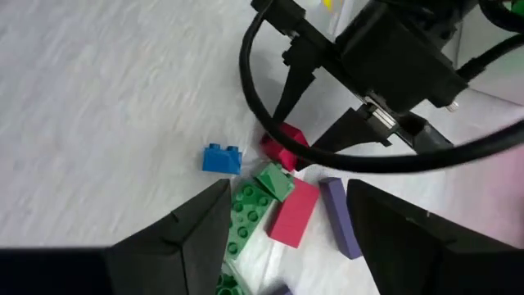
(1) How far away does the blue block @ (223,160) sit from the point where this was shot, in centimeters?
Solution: 22.3 centimeters
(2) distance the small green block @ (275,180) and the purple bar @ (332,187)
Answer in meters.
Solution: 0.061 meters
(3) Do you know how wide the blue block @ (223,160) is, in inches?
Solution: 0.7 inches
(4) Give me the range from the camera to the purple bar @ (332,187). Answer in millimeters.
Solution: 255 millimeters
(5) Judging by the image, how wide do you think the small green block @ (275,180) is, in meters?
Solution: 0.021 meters
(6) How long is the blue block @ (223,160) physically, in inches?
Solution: 1.2 inches
